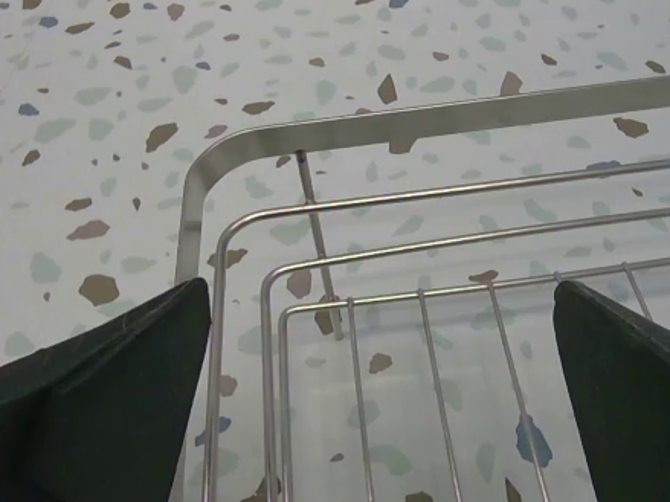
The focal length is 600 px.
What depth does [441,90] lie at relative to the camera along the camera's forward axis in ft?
1.167

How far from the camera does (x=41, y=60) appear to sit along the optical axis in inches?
15.97

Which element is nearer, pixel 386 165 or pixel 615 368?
pixel 615 368

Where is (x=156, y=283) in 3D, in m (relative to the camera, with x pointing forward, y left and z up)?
(0.299, 0.086, -0.015)

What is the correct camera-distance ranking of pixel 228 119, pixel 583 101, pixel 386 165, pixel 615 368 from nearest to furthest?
pixel 615 368 < pixel 583 101 < pixel 386 165 < pixel 228 119

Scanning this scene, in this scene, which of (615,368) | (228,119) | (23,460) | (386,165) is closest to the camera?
(23,460)

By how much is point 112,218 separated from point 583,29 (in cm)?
31.4

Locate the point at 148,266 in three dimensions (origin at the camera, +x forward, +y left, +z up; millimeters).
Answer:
(304, 91, -7)

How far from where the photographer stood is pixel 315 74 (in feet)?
1.230

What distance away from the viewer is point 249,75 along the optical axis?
1.244ft

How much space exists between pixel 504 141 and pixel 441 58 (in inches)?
3.11

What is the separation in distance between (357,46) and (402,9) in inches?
1.92

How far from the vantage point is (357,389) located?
25.7cm

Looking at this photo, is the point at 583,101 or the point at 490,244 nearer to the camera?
the point at 583,101

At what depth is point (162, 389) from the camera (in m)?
0.126

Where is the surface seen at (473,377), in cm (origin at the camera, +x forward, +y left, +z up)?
(25.6, -6.0, -5.4)

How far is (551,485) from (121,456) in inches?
7.02

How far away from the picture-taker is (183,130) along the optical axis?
1.170 ft

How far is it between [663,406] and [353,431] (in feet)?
0.576

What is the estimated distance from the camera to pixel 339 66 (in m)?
0.377

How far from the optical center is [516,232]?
0.291 meters

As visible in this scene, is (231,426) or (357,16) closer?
(231,426)

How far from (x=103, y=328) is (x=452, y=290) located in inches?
7.40
